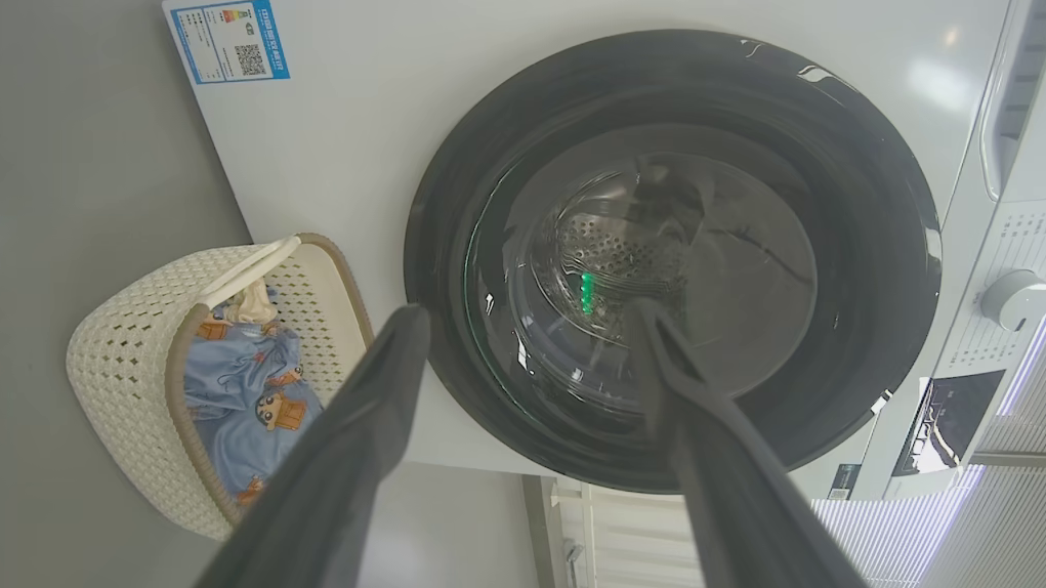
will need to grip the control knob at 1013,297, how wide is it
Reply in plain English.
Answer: The width across the control knob at 1013,297 works out to 5 cm.
